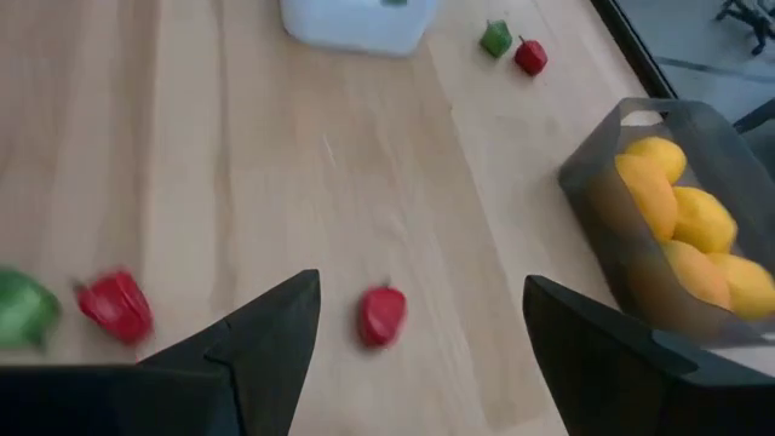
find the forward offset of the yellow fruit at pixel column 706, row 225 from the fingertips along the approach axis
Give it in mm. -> 206 mm.
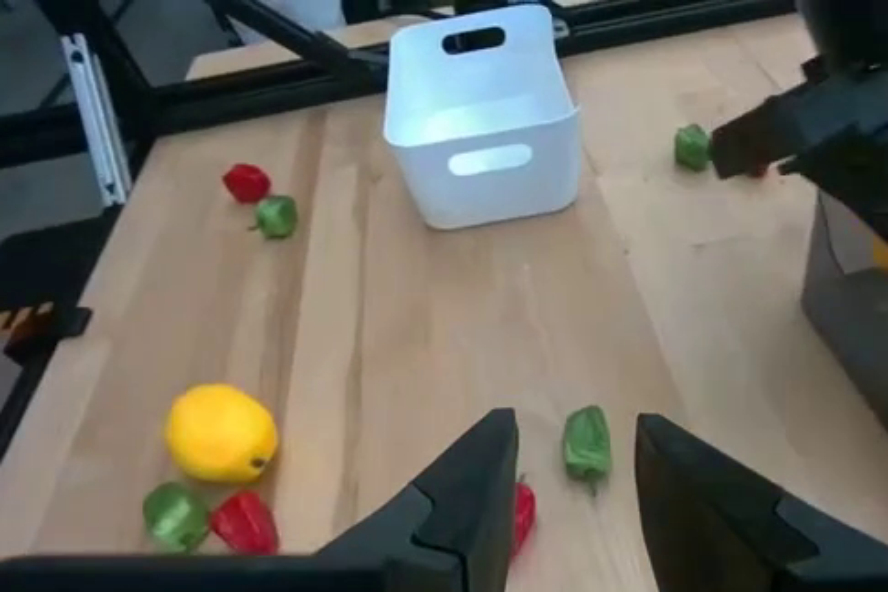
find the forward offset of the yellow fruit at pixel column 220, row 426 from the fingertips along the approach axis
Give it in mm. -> 179 mm.
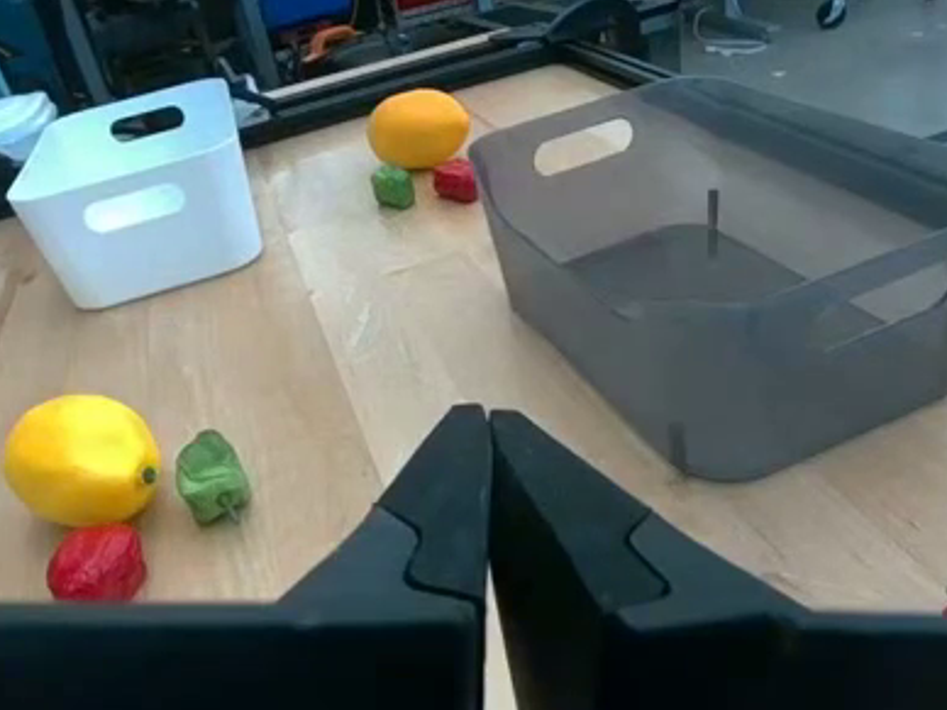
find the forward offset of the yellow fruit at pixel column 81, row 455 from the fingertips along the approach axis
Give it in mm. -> 164 mm.
